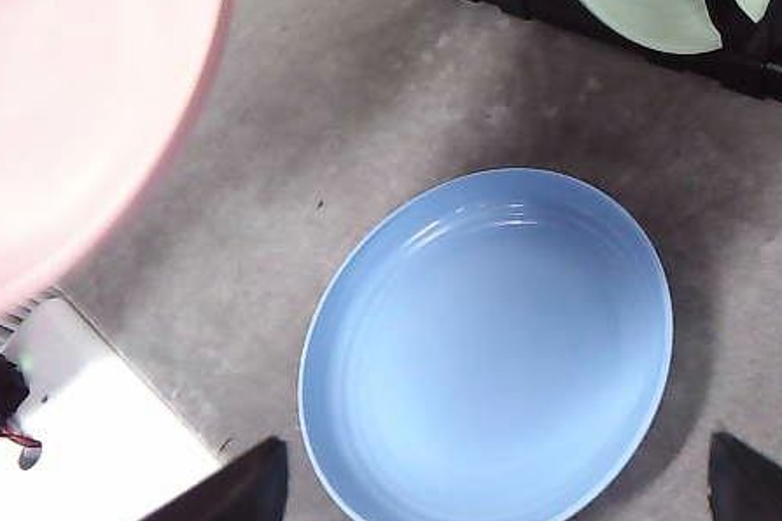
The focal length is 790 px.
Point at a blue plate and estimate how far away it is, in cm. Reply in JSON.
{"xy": [487, 354], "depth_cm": 39.8}
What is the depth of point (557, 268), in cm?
40.2
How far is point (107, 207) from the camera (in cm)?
22.6
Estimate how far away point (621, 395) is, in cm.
35.9
